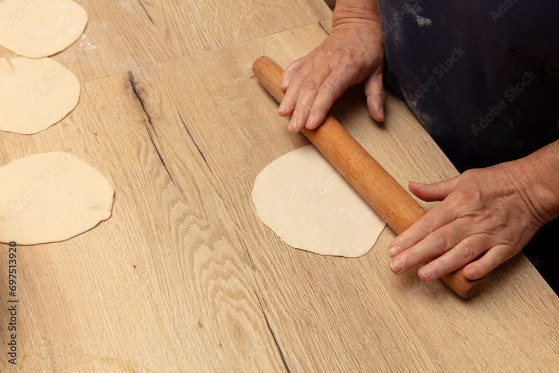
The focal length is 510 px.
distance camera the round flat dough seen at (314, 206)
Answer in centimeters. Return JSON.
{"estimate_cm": 60.4}

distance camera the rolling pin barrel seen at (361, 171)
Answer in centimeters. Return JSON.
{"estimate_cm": 57.6}

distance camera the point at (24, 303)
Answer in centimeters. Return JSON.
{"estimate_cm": 53.1}

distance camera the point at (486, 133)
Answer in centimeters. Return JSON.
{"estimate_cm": 65.2}

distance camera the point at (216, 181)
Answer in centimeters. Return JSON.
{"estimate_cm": 61.7}

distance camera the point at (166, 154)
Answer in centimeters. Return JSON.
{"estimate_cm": 63.7}

